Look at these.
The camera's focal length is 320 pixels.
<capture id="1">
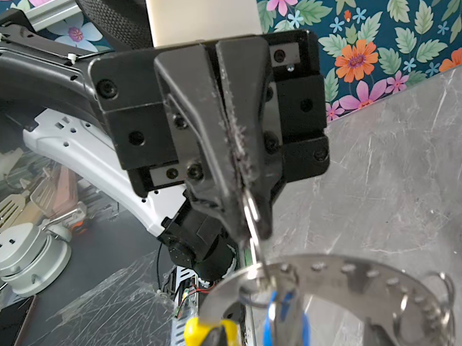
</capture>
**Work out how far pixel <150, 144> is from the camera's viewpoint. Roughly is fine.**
6 in

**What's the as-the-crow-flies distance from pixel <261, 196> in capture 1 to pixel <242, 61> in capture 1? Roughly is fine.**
2 in

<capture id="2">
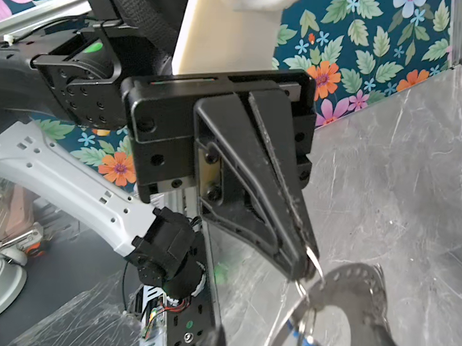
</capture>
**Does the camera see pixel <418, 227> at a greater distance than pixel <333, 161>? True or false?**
False

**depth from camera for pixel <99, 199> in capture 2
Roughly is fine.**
18 in

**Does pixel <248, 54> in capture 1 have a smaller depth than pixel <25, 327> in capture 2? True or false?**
True

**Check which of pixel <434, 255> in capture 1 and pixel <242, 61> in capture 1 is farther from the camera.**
Pixel <434, 255> in capture 1

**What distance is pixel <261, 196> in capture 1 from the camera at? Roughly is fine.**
3 in

